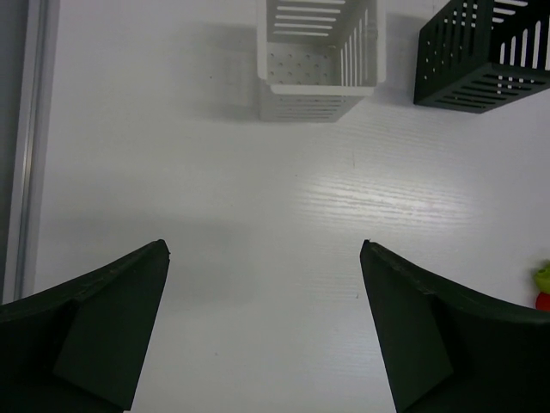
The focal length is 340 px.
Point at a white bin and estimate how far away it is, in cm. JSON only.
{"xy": [321, 47], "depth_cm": 32.0}
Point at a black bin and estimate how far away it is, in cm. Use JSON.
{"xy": [484, 51], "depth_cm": 23.1}
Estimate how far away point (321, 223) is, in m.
0.327
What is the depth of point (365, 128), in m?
0.329
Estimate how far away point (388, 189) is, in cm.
33.3
